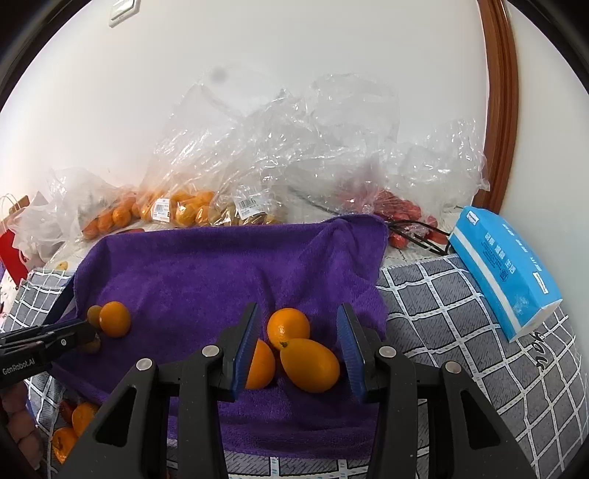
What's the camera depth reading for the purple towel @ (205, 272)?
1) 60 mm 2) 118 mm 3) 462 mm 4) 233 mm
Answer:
4
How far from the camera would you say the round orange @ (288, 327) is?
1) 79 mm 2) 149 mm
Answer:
2
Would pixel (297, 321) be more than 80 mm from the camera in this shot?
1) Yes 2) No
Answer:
1
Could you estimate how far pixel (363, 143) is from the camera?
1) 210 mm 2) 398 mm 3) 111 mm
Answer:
1
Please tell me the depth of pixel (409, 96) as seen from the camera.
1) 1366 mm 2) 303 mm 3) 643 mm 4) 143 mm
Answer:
2
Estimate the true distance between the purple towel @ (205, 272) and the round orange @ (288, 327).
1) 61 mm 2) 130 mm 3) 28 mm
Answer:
2
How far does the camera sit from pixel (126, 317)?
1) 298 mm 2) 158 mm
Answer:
2
